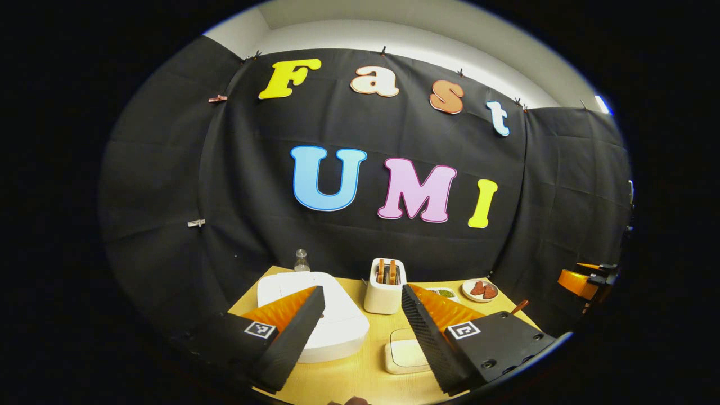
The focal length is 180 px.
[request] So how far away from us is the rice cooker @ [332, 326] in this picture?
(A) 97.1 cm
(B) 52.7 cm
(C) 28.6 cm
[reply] (C) 28.6 cm
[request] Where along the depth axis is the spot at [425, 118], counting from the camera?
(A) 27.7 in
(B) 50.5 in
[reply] (A) 27.7 in
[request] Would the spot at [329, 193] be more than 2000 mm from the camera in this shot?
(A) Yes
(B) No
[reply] (B) No
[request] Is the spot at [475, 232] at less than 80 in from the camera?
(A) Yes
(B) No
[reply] (A) Yes
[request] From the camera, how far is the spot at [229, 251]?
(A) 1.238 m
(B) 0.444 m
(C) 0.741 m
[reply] (C) 0.741 m
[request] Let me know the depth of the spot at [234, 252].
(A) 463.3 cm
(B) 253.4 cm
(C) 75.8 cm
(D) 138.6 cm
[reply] (C) 75.8 cm
